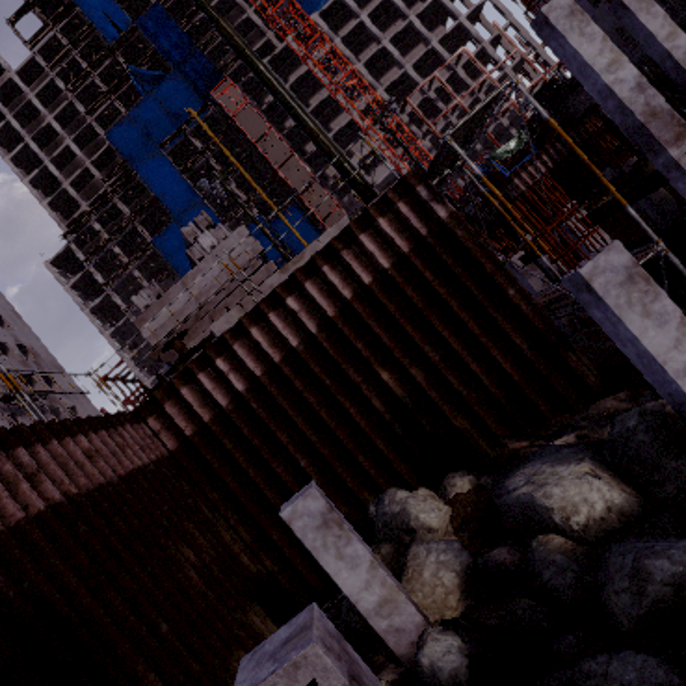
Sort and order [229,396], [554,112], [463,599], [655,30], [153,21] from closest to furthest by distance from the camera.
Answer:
1. [463,599]
2. [229,396]
3. [655,30]
4. [554,112]
5. [153,21]

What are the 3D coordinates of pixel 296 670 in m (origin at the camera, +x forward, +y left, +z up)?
(2.97, 0.25, -1.73)

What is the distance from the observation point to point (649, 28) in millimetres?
19343

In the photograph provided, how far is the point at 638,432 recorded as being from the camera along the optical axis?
31.5 feet

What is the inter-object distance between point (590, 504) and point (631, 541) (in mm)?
1113

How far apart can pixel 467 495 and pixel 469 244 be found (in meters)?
5.17

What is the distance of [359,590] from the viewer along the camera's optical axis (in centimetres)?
788

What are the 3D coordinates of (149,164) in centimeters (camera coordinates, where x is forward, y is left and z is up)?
(7156, 2363, 2122)

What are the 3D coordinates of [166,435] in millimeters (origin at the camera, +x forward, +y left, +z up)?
(12457, 3898, -2058)

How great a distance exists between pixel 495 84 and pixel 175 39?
38939 mm

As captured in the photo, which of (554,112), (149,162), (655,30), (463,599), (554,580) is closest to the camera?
(554,580)

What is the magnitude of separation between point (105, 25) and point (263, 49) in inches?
799

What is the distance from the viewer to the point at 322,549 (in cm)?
789

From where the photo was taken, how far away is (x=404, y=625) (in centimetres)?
788

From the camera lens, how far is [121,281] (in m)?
72.5

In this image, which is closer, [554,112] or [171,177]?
[554,112]

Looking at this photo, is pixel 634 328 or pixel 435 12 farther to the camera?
pixel 435 12

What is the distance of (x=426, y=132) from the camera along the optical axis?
73.4m

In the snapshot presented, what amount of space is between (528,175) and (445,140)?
28.5 m

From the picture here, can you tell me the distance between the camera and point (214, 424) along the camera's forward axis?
41.1 feet

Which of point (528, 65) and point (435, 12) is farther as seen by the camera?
point (435, 12)

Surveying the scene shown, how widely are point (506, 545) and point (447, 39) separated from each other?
3150 inches

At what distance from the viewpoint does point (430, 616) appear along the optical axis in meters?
8.55
